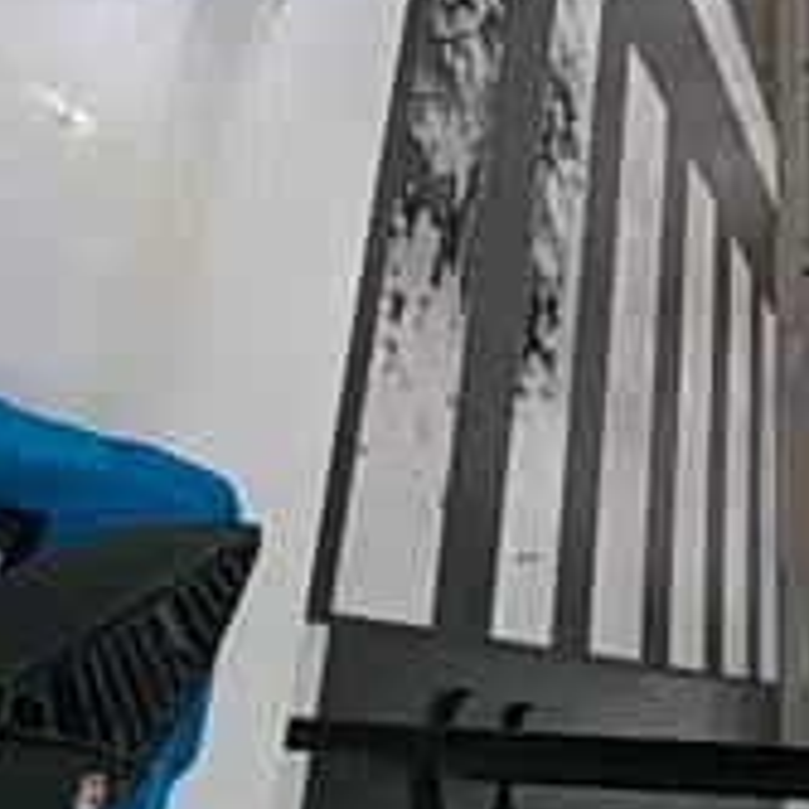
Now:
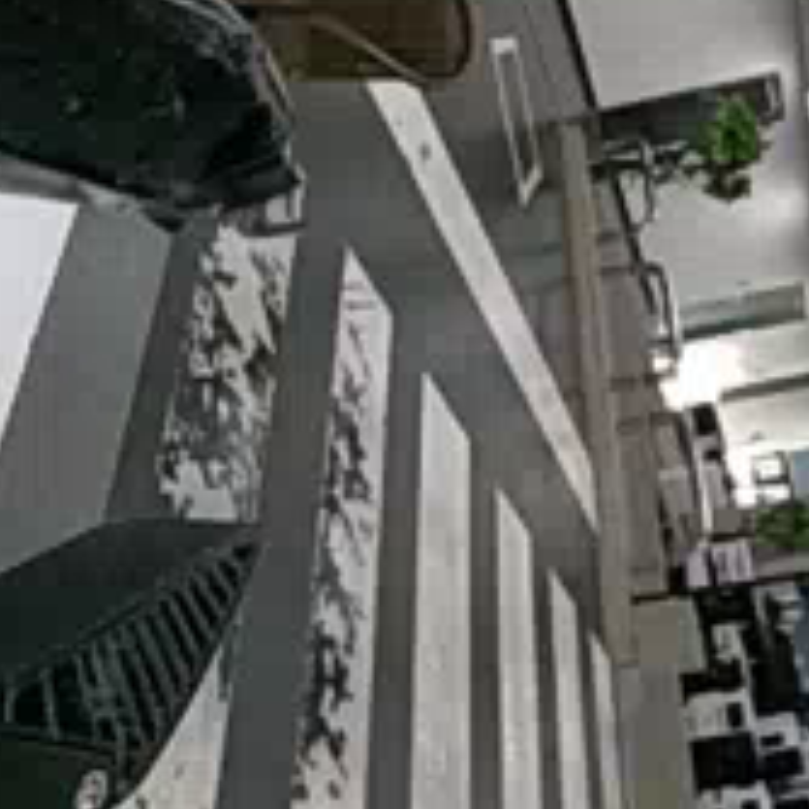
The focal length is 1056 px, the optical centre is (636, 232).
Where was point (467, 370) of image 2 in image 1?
[669, 43]
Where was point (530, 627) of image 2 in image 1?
[711, 285]
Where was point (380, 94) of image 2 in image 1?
out of view
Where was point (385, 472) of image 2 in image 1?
[593, 133]
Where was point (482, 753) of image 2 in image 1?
[663, 383]
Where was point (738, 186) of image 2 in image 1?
out of view
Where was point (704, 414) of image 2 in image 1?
out of view
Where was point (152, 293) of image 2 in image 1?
out of view
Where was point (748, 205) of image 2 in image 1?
out of view
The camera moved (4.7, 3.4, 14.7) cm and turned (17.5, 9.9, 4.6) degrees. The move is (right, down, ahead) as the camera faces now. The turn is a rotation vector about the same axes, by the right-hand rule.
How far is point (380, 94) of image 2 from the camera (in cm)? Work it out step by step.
Same point in image 1: out of view, so can't triangulate
Depth by eye ≈ 422.8 cm
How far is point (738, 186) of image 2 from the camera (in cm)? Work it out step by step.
Same point in image 1: out of view, so can't triangulate
Depth by eye ≈ 1078.3 cm
